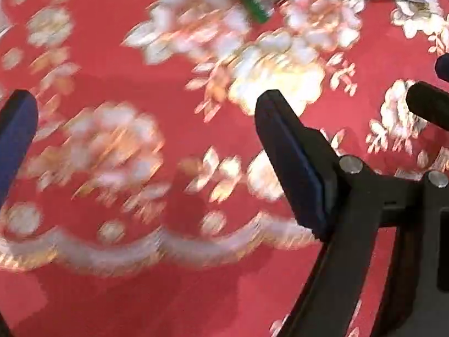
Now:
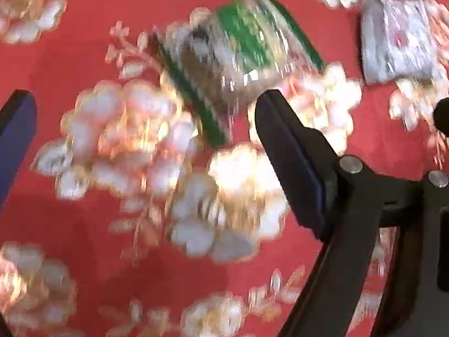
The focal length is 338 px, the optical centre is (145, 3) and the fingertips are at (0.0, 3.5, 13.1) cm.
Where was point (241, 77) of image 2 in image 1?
out of view
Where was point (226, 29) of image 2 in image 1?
out of view
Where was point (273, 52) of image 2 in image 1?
out of view
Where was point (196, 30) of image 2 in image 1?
out of view
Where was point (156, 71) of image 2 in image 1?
out of view
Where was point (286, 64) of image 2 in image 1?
out of view
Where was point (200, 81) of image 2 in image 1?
out of view
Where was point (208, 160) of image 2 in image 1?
[257, 37]
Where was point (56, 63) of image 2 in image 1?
out of view
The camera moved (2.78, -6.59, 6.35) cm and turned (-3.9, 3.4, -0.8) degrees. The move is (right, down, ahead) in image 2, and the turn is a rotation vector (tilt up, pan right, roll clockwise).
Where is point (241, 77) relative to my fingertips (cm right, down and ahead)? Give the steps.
In image 1: out of view, so can't triangulate
Estimated depth: about 14.5 cm
Right of the camera: about 4.3 cm
Down from the camera: about 3.3 cm
Offset = (right, down, depth) - fingertips = (4.3, 3.3, 14.5) - (0.0, 3.5, 13.1) = (4.3, -0.2, 1.4) cm
Is that point where the fingertips would close? maybe
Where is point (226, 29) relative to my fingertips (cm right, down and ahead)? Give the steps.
In image 1: out of view, so can't triangulate
Estimated depth: about 15.4 cm
Right of the camera = (x - centre x) * depth / focal length = (226 - 145) * 15.4 / 338 = 3.7 cm
Down from the camera = (y - centre y) * depth / focal length = (29 - 3) * 15.4 / 338 = 1.2 cm
Offset = (right, down, depth) - fingertips = (3.7, 1.2, 15.4) - (0.0, 3.5, 13.1) = (3.7, -2.3, 2.3) cm
Is that point where the fingertips would close? no
